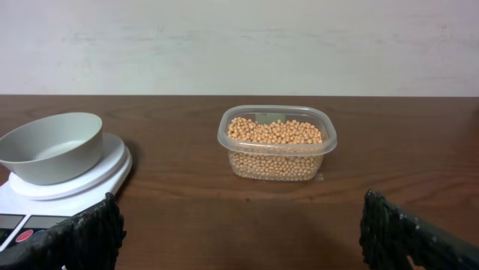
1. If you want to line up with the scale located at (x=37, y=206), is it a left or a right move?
Left.
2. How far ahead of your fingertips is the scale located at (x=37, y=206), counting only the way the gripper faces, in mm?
~153 millimeters.
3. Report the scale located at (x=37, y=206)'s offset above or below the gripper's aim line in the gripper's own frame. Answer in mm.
129 millimeters down.
